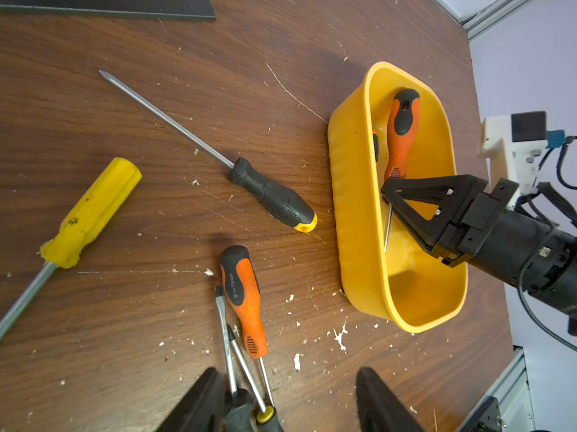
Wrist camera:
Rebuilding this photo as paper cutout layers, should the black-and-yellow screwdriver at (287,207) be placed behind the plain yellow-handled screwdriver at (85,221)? yes
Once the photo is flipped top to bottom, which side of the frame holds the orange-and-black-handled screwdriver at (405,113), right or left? right
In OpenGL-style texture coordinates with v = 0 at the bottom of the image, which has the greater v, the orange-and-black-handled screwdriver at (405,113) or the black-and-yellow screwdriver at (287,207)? the orange-and-black-handled screwdriver
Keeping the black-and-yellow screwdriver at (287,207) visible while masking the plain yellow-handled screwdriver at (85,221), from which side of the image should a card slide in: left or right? left
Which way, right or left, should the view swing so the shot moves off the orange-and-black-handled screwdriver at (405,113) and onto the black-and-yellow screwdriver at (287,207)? left
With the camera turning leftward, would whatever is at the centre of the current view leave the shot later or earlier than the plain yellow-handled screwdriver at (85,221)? earlier
